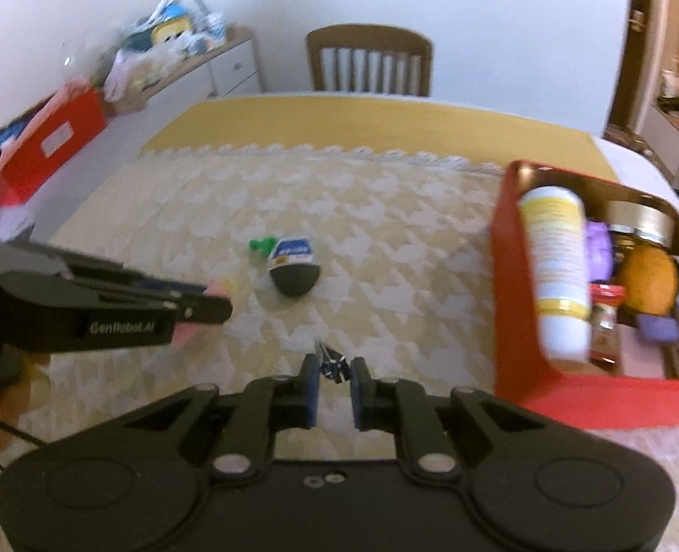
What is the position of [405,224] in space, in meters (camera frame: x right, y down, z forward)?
(0.055, -0.043, 0.286)

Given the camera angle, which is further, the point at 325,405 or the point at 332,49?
the point at 332,49

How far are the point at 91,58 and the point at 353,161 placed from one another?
2.984 feet

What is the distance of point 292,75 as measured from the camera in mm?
1104

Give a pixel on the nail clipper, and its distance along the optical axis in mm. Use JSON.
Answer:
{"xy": [330, 363], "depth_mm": 140}

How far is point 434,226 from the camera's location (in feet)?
0.925

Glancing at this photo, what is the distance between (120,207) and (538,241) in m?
0.422

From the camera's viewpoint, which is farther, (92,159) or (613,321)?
(92,159)

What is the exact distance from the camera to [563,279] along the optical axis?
0.516 feet

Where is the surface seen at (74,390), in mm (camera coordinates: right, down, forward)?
(-205, 88, 200)

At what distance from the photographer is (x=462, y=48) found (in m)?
0.898

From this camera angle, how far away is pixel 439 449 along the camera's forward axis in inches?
2.36

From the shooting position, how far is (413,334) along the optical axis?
8.59 inches

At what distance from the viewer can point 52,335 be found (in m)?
0.090

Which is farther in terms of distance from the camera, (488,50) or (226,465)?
(488,50)

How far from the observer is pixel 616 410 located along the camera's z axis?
0.134 meters

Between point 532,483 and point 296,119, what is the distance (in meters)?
0.478

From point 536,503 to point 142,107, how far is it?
85.6 centimetres
